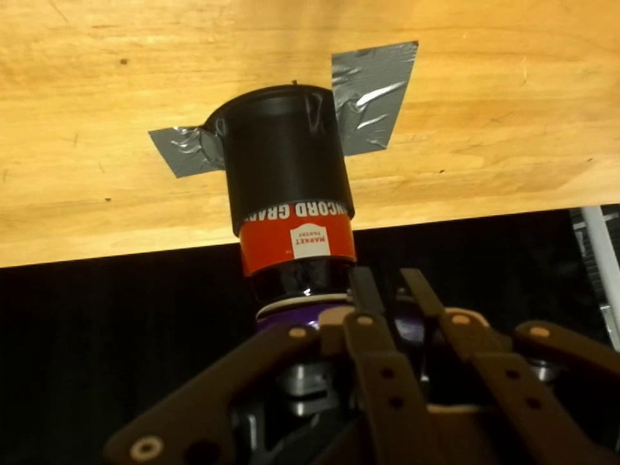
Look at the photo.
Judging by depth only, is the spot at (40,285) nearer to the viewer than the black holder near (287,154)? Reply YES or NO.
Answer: NO
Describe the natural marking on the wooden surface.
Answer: Wood grain with small dark knots
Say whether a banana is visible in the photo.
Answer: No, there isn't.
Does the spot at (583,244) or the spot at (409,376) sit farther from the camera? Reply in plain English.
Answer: The spot at (583,244) lies farther out.
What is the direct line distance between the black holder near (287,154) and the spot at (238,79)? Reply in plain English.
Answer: They're about 50 mm apart.
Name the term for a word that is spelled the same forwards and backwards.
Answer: A palindrome
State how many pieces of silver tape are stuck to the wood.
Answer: There are two pieces of silver tape.
